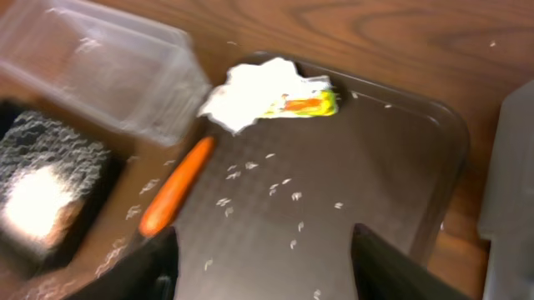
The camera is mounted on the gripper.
Do you know how wide the carrot at (160, 212) is? A rough figure will do. Write numbers in words.
Answer: Twenty-seven millimetres.
I'd like the real length of the carrot at (160, 212), please. A rough figure will do. Write numbers in words.
Answer: One hundred forty-one millimetres.
